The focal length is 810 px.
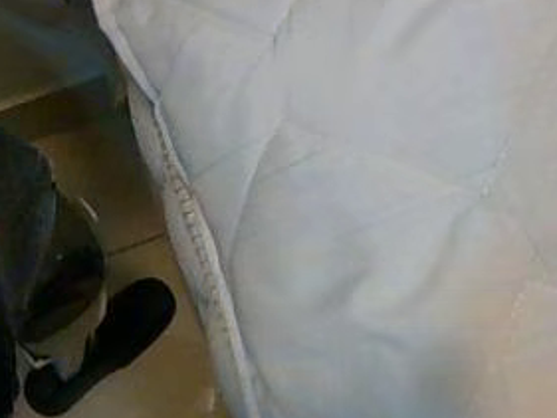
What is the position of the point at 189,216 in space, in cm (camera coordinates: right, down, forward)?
(-3.7, 0.3, 32.8)

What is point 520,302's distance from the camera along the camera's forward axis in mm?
269

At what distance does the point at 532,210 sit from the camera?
277mm

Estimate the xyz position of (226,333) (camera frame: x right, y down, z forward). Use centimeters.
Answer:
(-2.0, 4.6, 31.1)

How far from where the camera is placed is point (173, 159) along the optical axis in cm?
33.0

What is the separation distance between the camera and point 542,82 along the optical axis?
0.958 ft

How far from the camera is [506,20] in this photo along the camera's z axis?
302 mm

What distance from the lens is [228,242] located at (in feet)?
1.012

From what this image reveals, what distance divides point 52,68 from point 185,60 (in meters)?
0.542

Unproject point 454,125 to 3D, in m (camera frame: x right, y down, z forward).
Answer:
(0.062, -0.030, 0.291)

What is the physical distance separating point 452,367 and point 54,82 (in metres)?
0.666

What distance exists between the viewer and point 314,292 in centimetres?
29.1

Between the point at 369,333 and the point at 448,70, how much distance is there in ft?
0.324

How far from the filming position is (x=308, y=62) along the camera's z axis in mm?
308

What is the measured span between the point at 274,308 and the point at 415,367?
0.053m

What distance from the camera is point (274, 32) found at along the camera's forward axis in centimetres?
31.3

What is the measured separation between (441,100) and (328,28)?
0.052 metres
